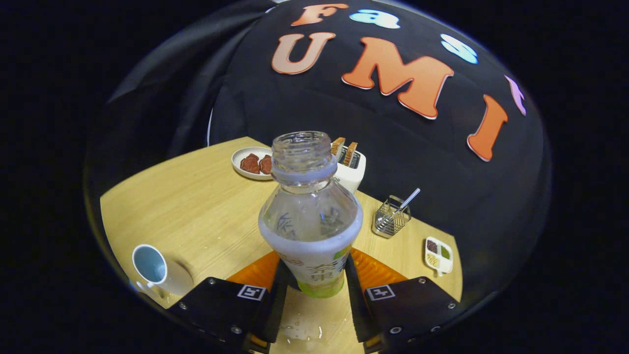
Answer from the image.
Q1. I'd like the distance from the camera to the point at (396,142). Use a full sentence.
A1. The estimated depth of the point at (396,142) from the camera is 47.4 cm.

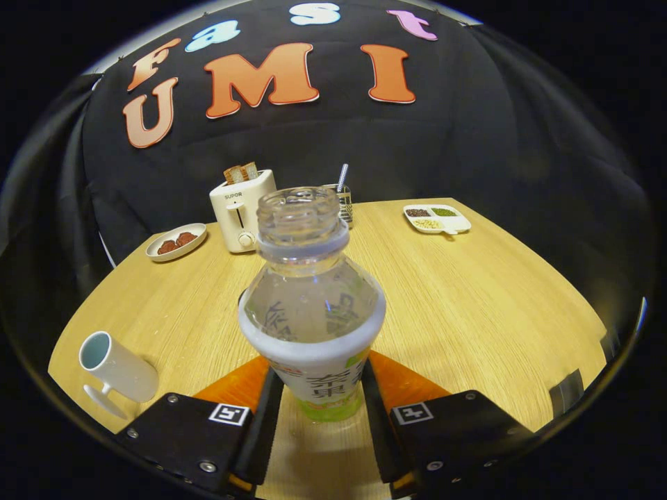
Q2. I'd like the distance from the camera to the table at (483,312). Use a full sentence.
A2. The estimated depth of the table at (483,312) from the camera is 23.3 cm.

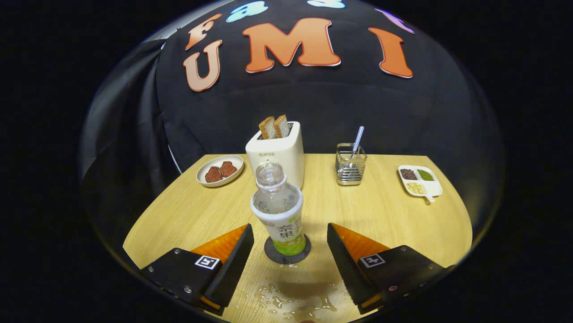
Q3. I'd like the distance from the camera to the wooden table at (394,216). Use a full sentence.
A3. The estimated depth of the wooden table at (394,216) from the camera is 25.5 cm.

